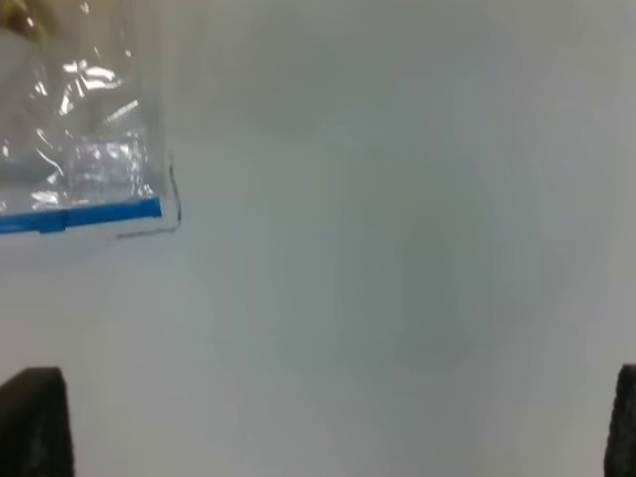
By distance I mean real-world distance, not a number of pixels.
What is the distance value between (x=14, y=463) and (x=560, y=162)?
0.331 m

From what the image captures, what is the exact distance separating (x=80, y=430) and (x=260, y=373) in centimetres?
10.1

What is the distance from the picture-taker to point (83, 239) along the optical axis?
0.420 meters

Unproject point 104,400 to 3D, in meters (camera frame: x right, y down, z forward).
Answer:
(-0.111, 0.085, 0.412)

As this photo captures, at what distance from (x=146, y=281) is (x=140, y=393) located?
0.189 feet

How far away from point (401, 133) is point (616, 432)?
0.959 feet

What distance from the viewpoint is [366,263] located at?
397 millimetres

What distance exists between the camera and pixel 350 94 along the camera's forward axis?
407mm

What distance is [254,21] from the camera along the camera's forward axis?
1.372 feet

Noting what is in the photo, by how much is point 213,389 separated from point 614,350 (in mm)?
198

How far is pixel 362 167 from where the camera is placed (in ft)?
1.320

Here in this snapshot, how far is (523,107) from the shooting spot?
1.291 feet

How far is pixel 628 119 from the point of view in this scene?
0.385m

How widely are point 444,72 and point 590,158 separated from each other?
0.276ft

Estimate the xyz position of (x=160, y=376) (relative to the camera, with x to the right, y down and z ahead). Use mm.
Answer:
(-82, 72, 408)

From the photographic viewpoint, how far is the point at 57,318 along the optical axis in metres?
0.419

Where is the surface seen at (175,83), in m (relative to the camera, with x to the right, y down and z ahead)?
(-0.077, -0.084, 0.421)

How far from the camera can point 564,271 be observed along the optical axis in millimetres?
383
